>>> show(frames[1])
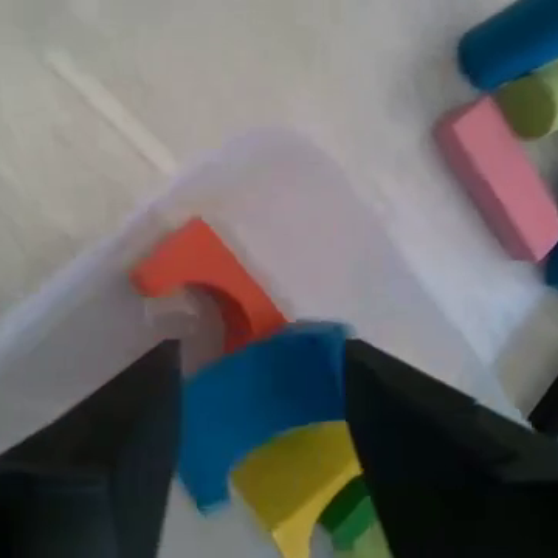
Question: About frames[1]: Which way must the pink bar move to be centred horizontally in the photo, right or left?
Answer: left

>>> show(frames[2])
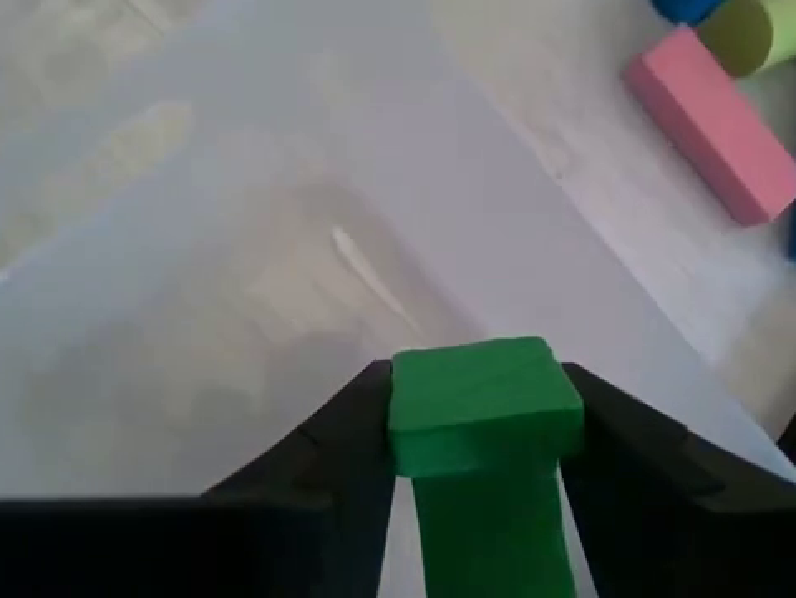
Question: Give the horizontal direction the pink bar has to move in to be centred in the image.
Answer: left

